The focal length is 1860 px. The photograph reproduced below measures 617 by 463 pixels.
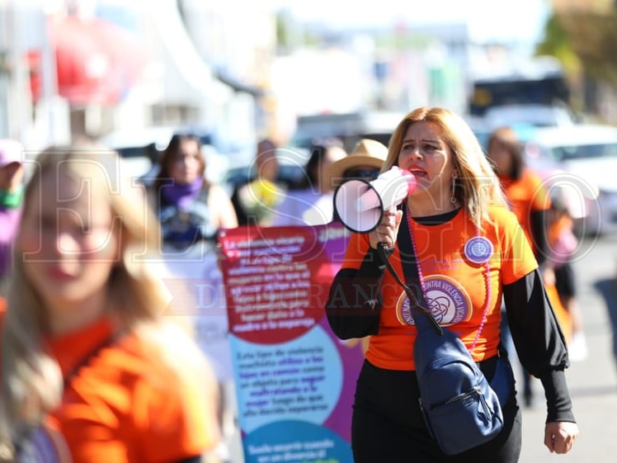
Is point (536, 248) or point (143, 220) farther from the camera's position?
point (536, 248)

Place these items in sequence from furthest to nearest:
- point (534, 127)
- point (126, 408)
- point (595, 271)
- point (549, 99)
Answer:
point (549, 99)
point (534, 127)
point (595, 271)
point (126, 408)

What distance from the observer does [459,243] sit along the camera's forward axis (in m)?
5.97

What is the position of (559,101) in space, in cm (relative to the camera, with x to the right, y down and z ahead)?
(783, -404, 5789)

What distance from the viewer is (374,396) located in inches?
238

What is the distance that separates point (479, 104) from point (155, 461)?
56427 mm

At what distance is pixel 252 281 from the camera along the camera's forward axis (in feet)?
29.0

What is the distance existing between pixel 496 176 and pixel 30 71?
36127 mm

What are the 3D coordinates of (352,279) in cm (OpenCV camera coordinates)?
(14, 15, 598)

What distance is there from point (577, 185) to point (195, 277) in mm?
2198

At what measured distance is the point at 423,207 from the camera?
6.07 meters

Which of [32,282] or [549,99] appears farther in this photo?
[549,99]

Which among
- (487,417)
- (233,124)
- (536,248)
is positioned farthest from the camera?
(233,124)

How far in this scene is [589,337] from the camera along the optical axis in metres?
16.9

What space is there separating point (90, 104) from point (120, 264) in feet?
152

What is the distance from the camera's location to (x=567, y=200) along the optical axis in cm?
1327

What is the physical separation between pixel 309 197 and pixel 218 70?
196ft

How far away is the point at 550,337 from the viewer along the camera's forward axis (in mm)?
6056

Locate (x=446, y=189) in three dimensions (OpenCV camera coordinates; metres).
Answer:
(0.45, -0.14, 6.11)

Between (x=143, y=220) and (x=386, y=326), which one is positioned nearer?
(x=143, y=220)

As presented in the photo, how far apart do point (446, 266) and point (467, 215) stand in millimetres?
245

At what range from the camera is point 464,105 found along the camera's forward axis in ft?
241

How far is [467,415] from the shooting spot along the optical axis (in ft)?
18.4
